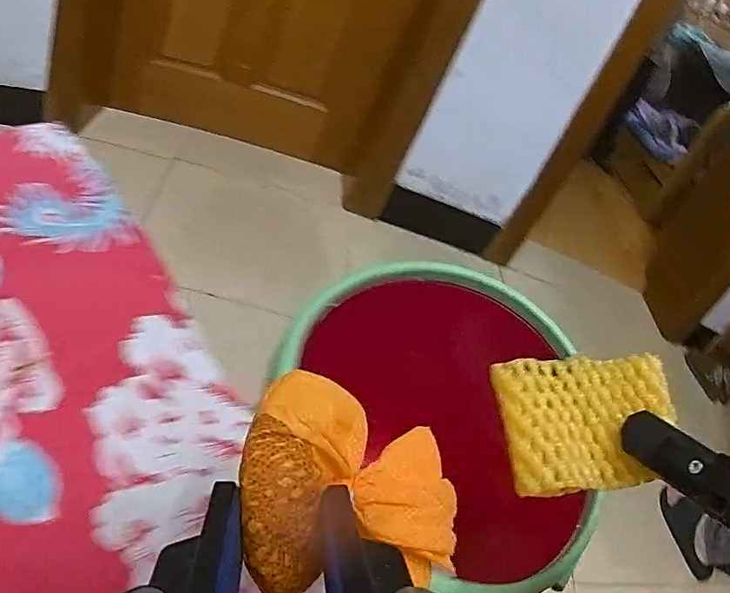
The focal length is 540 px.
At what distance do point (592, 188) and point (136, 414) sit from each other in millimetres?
2944

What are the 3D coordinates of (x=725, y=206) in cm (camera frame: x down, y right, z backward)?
(-39.1, 140.7, -171.4)

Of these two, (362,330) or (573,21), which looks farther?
(573,21)

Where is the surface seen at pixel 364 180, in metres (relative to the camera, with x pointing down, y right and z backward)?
(-0.317, 0.002, -1.434)

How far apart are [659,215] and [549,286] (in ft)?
5.180

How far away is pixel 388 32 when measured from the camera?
53.21 inches

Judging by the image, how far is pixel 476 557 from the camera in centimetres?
42.3

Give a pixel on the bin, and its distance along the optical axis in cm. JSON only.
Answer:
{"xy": [354, 286], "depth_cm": 36.5}

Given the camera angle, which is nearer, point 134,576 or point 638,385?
point 134,576

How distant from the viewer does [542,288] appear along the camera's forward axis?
5.394 feet

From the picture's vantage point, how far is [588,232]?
218.3 centimetres

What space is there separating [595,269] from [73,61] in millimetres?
1881

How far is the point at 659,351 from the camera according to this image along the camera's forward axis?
1726 millimetres

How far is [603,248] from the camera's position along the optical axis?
83.63 inches

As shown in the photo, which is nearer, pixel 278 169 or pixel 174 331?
pixel 174 331

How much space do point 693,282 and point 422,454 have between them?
2.065m

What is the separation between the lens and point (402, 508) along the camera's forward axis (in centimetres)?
12.4

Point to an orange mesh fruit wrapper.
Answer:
(293, 491)

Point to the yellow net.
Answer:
(584, 422)

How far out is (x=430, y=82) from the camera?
48.84 inches
